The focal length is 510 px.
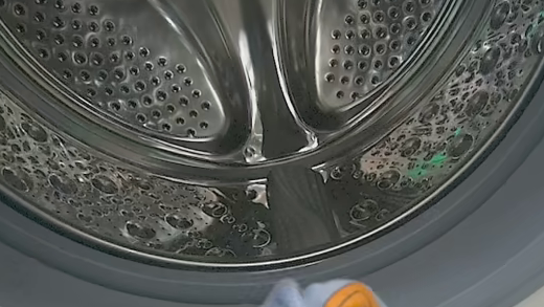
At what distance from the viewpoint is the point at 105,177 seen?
46.7cm

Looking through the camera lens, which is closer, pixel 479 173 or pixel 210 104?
pixel 479 173

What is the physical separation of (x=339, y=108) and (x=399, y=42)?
0.080 meters

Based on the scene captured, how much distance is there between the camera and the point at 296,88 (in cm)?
49.8

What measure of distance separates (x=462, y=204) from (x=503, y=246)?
38 millimetres

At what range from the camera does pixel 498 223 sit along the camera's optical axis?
22.2 cm

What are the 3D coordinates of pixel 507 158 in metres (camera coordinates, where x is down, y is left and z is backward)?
(0.002, -0.110, -0.237)

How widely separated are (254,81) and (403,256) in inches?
11.07

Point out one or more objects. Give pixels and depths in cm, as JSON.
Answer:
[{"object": "shiny steel drum", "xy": [138, 66], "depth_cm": 48.7}]

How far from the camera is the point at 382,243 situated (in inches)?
10.38

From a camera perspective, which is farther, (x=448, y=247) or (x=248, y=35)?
(x=248, y=35)

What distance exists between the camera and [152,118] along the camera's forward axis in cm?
51.1

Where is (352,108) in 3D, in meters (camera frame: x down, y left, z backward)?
(-0.042, -0.078, -0.512)

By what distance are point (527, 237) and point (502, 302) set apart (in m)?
0.031

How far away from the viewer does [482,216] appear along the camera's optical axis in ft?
0.759

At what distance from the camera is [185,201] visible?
483 millimetres

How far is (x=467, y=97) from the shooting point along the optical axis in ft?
1.442
